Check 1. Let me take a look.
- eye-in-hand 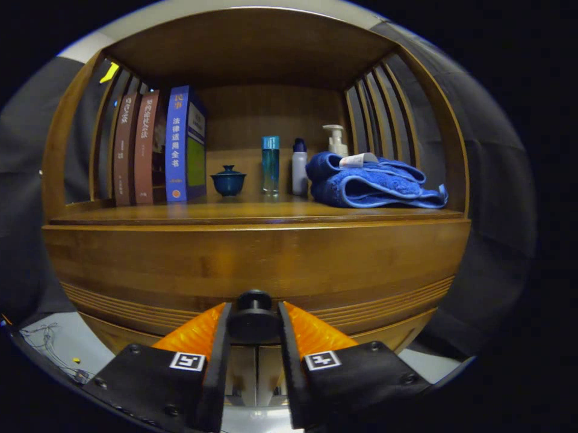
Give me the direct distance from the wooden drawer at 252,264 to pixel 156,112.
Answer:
35.9 centimeters.
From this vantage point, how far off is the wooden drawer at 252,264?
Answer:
13.4 centimeters.
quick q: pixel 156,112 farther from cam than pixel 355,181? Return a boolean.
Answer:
True
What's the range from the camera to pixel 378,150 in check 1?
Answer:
37.6 centimeters.
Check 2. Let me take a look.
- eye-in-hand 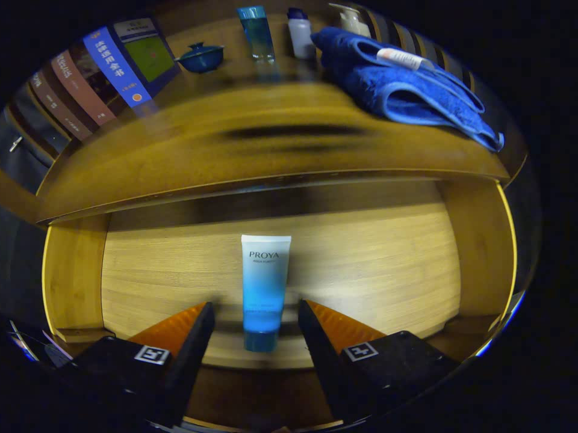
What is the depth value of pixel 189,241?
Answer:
18.5 centimeters.
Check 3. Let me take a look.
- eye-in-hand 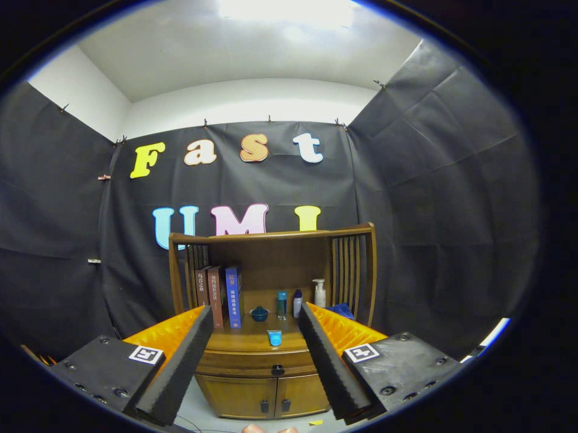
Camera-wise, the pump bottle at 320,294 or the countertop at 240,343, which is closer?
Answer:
The countertop.
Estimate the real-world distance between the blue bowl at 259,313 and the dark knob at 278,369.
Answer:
28.1 centimeters.
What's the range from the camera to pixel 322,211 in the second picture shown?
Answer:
19.2 centimeters.
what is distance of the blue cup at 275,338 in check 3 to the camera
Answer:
48.1 centimeters.
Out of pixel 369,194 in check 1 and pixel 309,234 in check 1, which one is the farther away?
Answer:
Pixel 369,194 in check 1.
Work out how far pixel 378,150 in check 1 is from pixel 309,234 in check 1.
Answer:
34.9 centimeters.
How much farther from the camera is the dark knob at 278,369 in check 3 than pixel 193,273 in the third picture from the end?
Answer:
26.9 centimeters.
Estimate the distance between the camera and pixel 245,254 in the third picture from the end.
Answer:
13.2 centimeters.
